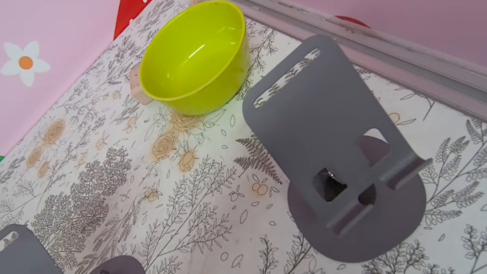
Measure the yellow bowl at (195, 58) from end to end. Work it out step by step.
True size ≈ 11.2 cm
Edge pixels: (172, 108), (229, 1)
Size in the image = √((229 - 172)² + (108 - 1)²) = 121 px
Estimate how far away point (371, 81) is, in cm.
26.1
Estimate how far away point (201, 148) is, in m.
0.318
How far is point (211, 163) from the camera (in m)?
0.303
